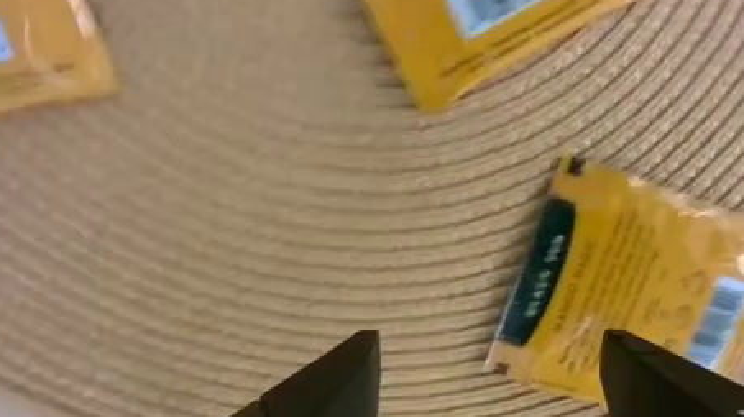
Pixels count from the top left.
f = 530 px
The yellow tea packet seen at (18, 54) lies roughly 12.8 cm from the fingertips.
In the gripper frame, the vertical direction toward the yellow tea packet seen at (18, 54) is up.
